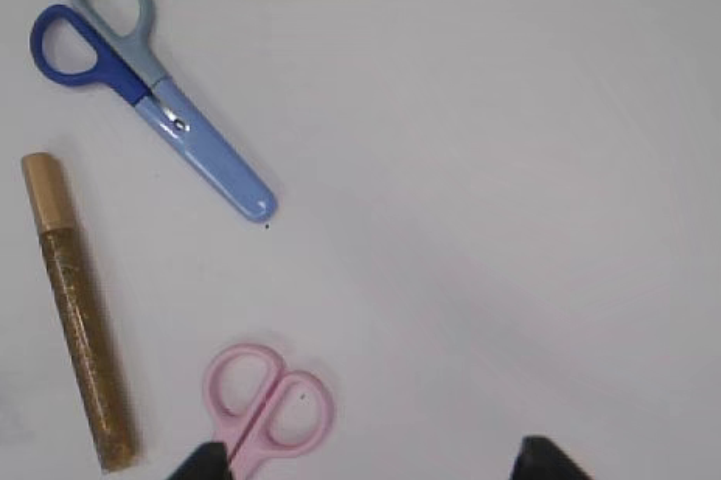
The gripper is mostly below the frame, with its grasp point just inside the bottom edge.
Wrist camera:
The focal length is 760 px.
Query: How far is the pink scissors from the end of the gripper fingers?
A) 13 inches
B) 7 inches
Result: B) 7 inches
